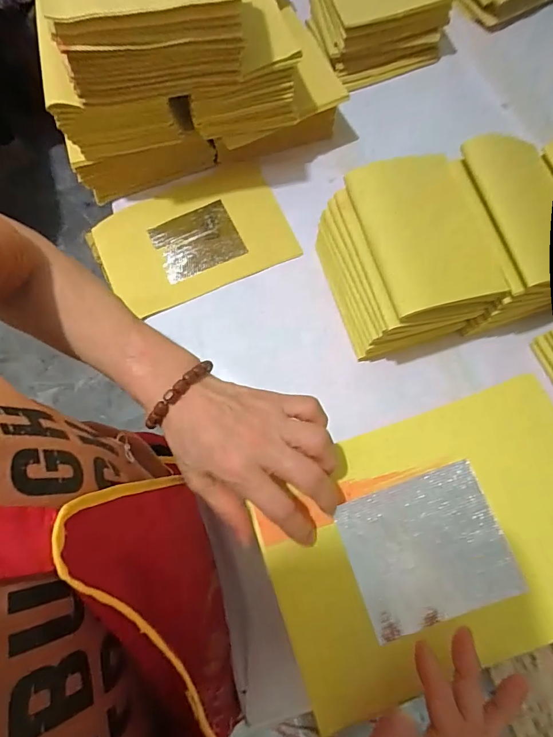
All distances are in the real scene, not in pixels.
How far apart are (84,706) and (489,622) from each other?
0.238m

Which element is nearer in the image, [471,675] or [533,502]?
[471,675]

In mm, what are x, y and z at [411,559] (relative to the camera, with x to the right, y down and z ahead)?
(91, 130, 282)

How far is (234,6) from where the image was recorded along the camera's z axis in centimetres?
34.8

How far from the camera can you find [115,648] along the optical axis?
0.615 ft

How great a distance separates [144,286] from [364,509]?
36.5 centimetres

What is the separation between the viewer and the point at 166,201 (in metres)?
0.547

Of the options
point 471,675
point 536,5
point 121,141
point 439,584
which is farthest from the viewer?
point 536,5

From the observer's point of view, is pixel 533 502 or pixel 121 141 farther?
pixel 121 141

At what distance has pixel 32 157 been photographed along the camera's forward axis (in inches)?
74.05

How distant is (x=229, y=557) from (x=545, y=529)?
281mm

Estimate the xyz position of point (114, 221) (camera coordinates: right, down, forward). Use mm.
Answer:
(-211, -192, 541)

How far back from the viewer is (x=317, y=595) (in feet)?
0.904

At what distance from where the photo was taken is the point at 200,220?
0.533 meters

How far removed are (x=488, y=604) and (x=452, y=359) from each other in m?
0.261

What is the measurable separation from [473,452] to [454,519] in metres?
0.049

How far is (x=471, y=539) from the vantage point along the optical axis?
0.929 ft

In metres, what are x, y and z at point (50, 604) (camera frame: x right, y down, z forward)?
(-0.088, 0.092, 0.162)

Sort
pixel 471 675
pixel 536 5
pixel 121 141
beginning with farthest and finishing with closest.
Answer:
pixel 536 5 → pixel 121 141 → pixel 471 675

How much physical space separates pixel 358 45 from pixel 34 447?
0.650m

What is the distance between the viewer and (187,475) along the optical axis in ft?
0.895

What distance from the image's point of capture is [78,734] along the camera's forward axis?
0.502 ft

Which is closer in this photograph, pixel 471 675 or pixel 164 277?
pixel 471 675
